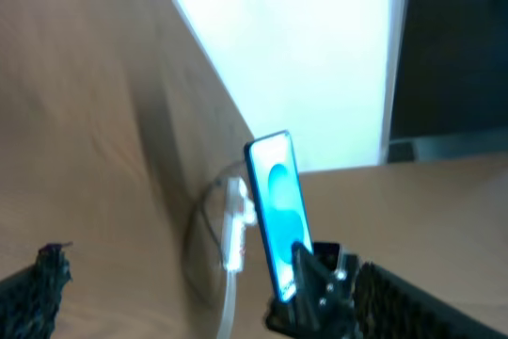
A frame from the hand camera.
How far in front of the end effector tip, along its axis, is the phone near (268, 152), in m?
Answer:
0.195 meters.
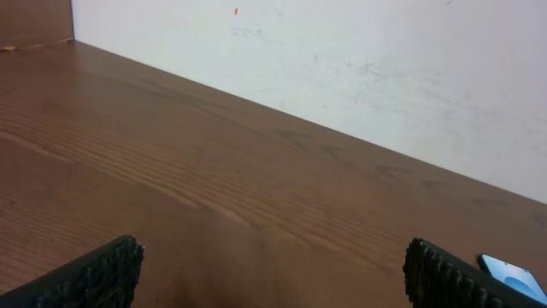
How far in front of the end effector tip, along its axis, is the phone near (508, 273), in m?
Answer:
0.189 meters.
